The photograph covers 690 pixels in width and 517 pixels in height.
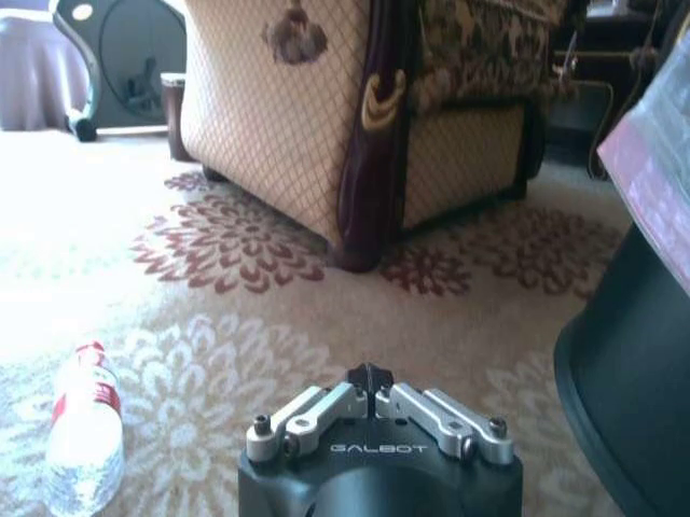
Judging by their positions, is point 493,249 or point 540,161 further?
point 540,161

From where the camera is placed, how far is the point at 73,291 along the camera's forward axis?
25.34 inches

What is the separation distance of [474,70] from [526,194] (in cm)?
68.7

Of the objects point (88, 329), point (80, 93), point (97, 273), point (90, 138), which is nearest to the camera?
point (88, 329)

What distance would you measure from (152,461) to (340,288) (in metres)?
0.397

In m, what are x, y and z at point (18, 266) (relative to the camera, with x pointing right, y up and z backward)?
(-0.666, -0.005, -0.703)

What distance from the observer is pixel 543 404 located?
486 mm

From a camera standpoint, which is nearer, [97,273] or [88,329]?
[88,329]

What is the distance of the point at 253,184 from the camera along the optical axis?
914mm

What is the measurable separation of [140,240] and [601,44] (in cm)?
183.3

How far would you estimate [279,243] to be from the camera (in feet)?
2.814

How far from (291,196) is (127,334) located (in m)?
0.375

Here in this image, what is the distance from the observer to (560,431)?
0.451 m

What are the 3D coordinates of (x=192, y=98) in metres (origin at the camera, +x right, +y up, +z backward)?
(-0.517, 0.405, -1.147)

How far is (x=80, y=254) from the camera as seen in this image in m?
0.761

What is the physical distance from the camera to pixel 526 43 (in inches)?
35.39

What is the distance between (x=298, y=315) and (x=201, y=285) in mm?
212

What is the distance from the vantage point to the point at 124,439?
40.7cm

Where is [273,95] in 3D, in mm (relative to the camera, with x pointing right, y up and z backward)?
(-177, 291, -810)

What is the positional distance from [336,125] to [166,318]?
39.9cm

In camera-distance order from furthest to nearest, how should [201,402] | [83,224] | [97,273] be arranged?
[83,224]
[97,273]
[201,402]

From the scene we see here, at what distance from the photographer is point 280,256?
2.629 ft
